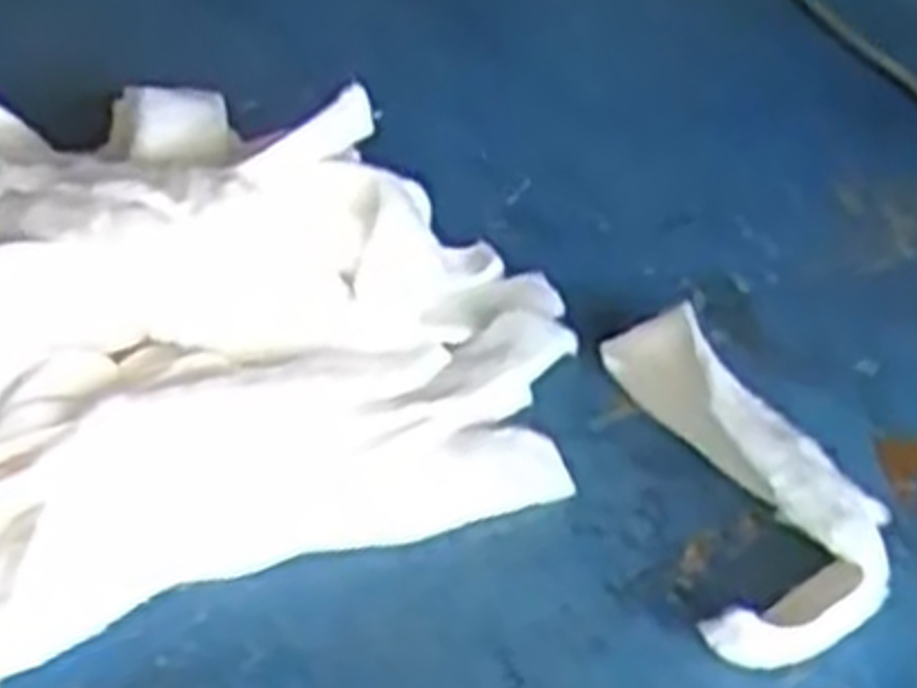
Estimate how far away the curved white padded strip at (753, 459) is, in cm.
58.2
